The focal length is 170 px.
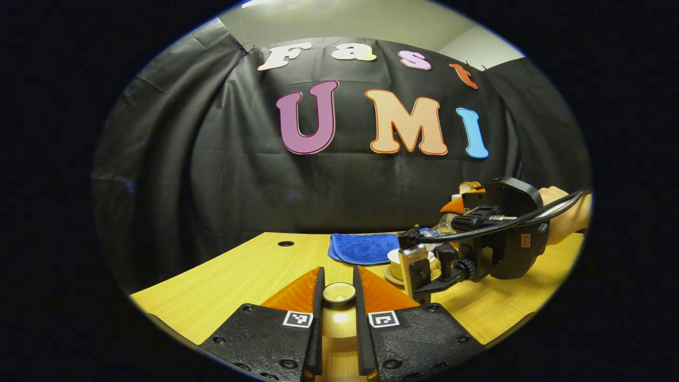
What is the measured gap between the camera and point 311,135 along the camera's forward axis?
1.846 ft

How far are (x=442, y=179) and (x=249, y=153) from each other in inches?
30.17

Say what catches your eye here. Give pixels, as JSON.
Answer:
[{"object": "lid", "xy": [339, 293]}]

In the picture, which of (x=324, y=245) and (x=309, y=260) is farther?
(x=324, y=245)

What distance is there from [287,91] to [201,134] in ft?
1.345

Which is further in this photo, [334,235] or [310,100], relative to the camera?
[310,100]

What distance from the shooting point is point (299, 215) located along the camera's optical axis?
0.630m

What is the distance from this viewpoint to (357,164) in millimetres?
587

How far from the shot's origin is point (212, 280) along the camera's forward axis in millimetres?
211

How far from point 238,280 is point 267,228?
404 millimetres

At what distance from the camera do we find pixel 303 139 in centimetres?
57.0

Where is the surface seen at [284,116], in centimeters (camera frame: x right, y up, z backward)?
(-21.1, 34.8, -57.5)

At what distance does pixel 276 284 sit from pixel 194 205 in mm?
487

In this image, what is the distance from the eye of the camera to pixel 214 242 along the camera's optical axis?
1.620ft

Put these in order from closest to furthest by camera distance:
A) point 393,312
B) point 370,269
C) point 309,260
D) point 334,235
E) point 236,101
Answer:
1. point 393,312
2. point 370,269
3. point 309,260
4. point 334,235
5. point 236,101

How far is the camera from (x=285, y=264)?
0.337 m

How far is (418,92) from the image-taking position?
550mm

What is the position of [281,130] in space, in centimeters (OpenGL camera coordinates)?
(-22.1, 28.4, -59.4)
